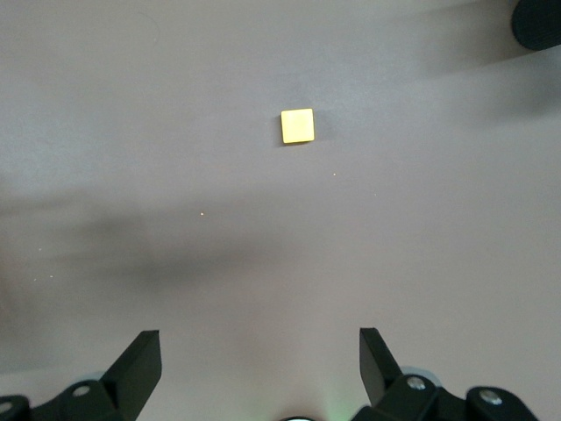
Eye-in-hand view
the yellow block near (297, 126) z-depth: 53.1 cm
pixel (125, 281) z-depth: 63.5 cm
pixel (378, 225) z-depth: 61.1 cm
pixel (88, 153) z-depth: 58.9 cm
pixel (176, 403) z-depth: 68.6 cm
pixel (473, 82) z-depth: 56.2 cm
